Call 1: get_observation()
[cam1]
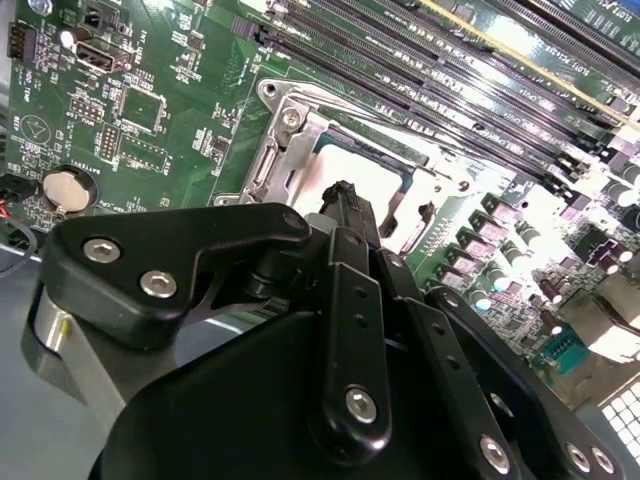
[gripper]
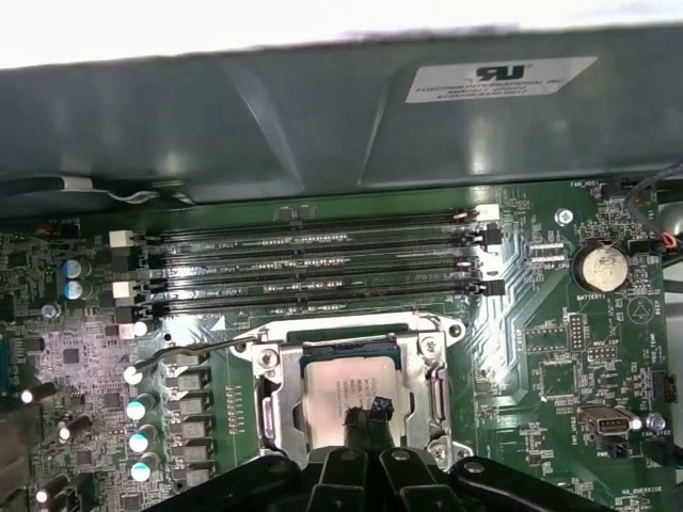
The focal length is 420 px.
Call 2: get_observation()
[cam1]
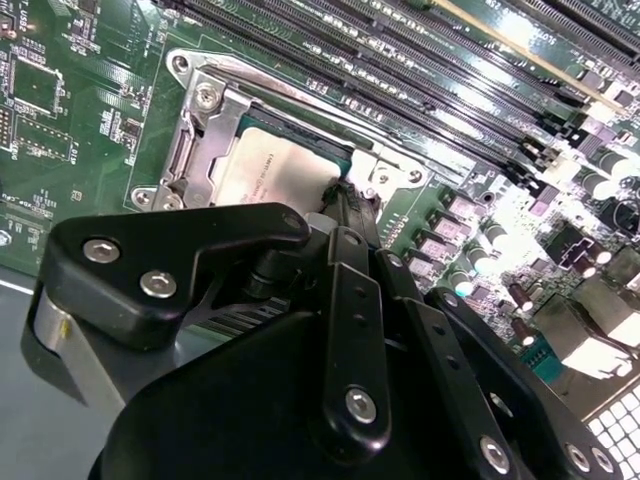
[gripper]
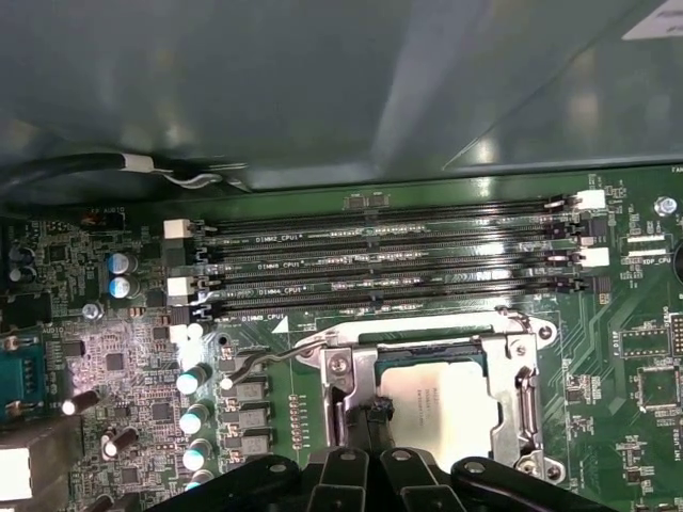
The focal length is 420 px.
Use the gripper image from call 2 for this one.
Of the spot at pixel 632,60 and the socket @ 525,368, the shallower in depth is the spot at pixel 632,60.
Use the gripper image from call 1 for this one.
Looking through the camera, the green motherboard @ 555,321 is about 7 inches away.
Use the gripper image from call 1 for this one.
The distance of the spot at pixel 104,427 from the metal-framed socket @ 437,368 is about 6 inches.
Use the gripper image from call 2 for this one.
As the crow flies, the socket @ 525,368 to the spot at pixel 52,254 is 8 inches.
